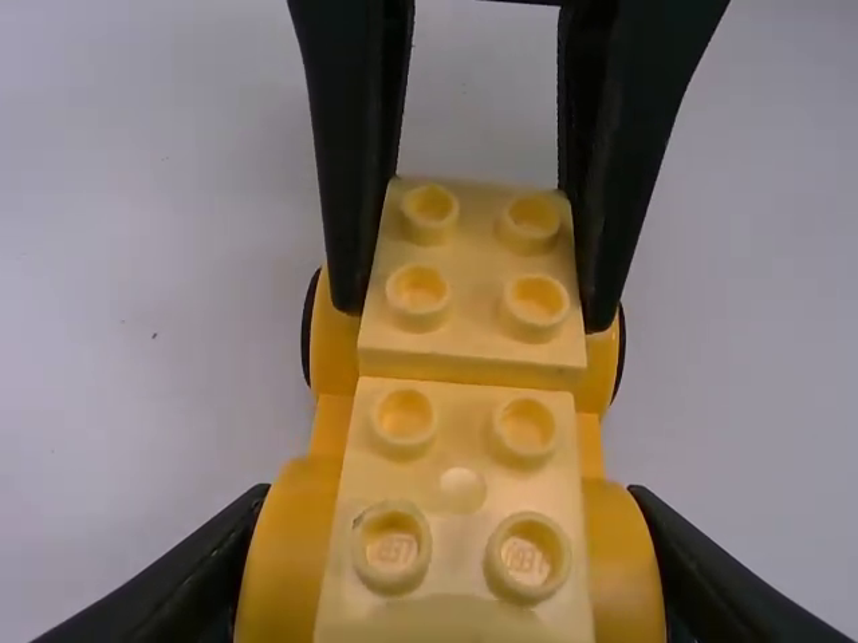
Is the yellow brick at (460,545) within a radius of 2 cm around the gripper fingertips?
nope
